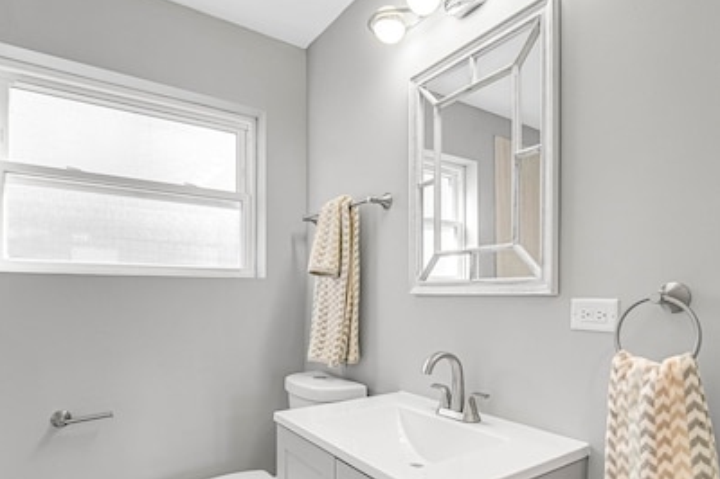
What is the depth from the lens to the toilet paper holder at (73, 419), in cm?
174.1
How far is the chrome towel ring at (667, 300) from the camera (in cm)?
95.3
